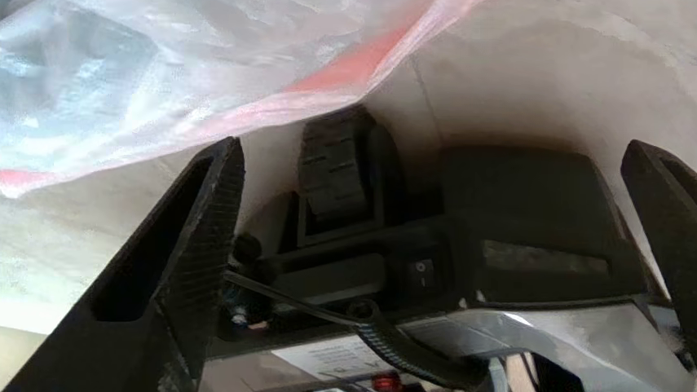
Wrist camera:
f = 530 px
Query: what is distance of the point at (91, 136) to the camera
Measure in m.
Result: 0.145 meters
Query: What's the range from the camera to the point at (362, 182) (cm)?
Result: 45.5 centimeters
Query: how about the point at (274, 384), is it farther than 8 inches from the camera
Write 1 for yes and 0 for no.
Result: 1
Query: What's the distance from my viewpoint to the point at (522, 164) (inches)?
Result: 20.4 inches
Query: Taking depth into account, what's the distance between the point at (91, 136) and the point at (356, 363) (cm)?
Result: 32.6 centimeters
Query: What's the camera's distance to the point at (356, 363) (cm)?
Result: 42.4 centimeters
